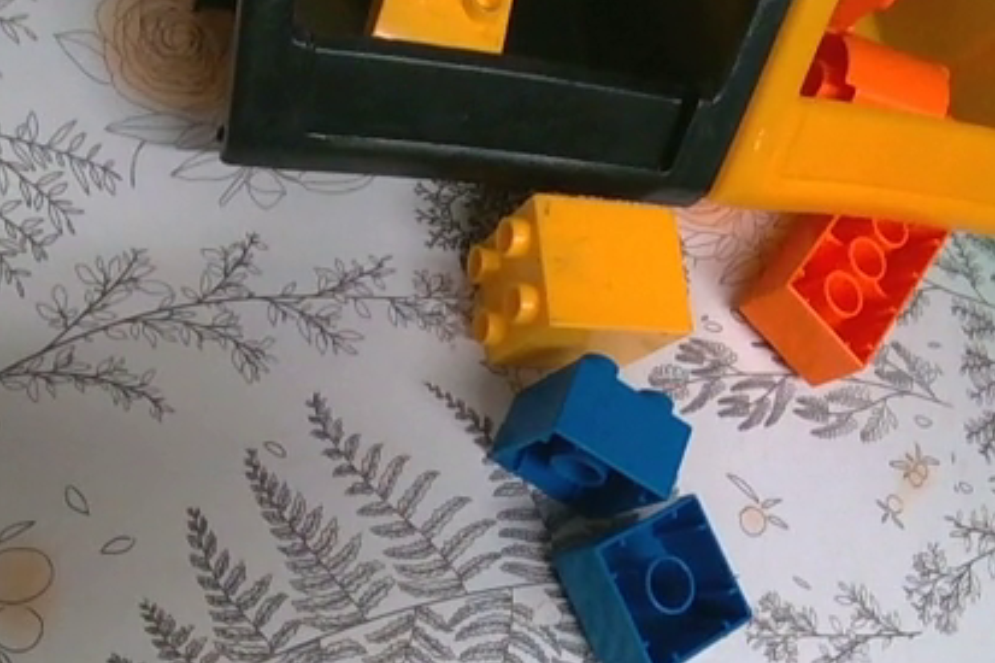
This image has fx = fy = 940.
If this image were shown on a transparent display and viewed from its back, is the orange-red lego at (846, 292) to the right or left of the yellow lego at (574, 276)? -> left
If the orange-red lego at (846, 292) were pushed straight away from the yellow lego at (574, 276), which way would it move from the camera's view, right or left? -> right
